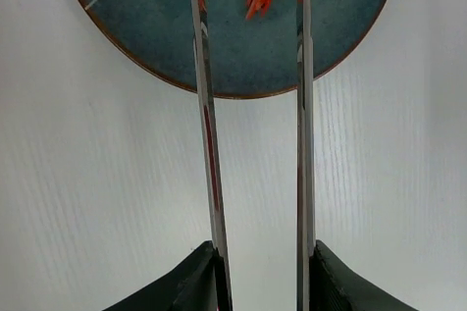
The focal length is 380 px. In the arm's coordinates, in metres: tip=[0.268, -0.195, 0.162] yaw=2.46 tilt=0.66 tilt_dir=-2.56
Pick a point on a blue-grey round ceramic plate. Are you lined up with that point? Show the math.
Blue-grey round ceramic plate: at (140, 8)
Where the gripper would land if it went straight down: (221, 181)
Gap right in the picture ≈ -0.048 m
Gap up in the picture ≈ 0.113 m
Picture right, in the arm's axes = (cos(yaw), sin(yaw)) = (cos(2.46), sin(2.46)) = (-0.777, 0.630)
Picture up, in the arm's axes = (-sin(yaw), cos(yaw)) = (-0.630, -0.777)
Move = gap right × picture right + gap up × picture up = -0.048 × (-0.777, 0.630) + 0.113 × (-0.630, -0.777) = (-0.034, -0.118) m
Goal = tip + move = (0.268, -0.195) + (-0.034, -0.118) = (0.234, -0.313) m
Distance to move = √((-0.034)² + (-0.118)²) = 0.123 m
Lined up (within 0.02 m)? 0.123 ≥ 0.02, so no
